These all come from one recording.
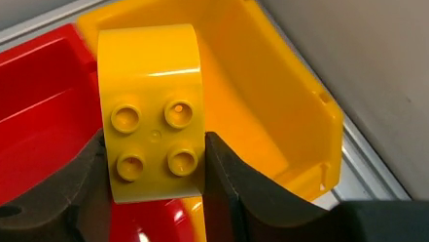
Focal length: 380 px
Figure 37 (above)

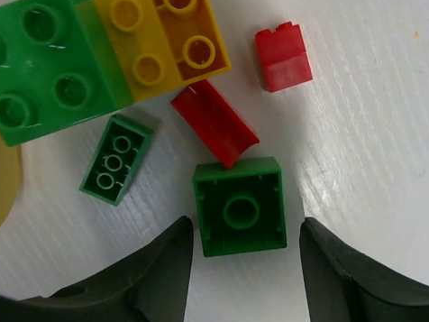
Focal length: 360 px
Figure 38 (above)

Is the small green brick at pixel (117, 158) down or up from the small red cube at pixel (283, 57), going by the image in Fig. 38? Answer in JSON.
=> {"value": "down"}
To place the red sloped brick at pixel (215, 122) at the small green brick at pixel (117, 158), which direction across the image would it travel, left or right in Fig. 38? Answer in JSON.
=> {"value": "left"}
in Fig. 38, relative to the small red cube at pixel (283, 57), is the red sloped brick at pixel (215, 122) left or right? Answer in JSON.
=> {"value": "left"}
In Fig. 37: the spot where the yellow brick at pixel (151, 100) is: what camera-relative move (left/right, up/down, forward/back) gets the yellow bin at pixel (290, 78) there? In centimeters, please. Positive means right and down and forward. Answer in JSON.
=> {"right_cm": -9.1, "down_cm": 0.7, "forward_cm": -14.5}
